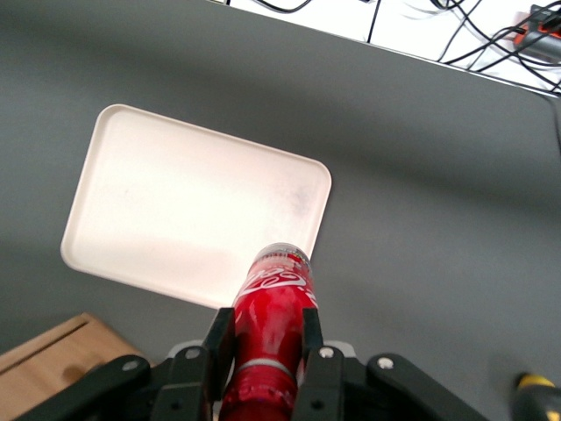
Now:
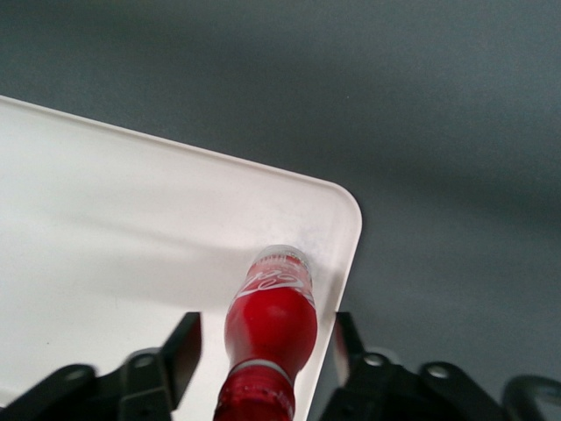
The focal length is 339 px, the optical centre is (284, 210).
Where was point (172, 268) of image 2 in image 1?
[227, 207]
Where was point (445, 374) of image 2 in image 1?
on the gripper
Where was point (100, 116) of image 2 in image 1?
[192, 124]
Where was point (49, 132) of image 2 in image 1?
[164, 131]
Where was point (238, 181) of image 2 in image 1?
[265, 161]
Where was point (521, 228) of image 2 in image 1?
[412, 190]
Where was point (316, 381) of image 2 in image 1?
hidden
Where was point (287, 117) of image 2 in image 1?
[291, 128]
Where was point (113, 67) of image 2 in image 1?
[201, 100]
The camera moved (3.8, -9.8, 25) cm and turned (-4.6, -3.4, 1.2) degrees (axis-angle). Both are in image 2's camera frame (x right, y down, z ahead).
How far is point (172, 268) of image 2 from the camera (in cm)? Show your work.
Same point in image 1: (227, 207)
Lens distortion: small
With the camera's turn undone = (227, 207) rotated by (4.6, 3.4, -1.2) degrees = (247, 181)
Parallax in y = 181 - 268 = -87 px
Pixels from centre = 181 - 210 = -29 px
Depth = (focal length × move down - pixels from centre × move ahead) / parallax = (339 × (-9.8) - (-29) × 25) / (-87) = (-3322.2 - (-725)) / (-87) = -2597.2 / (-87) = 29.9 cm
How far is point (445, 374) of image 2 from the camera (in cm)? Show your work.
Same point in image 1: it moves with the camera, so can't triangulate
Depth ≈ 9.3 cm
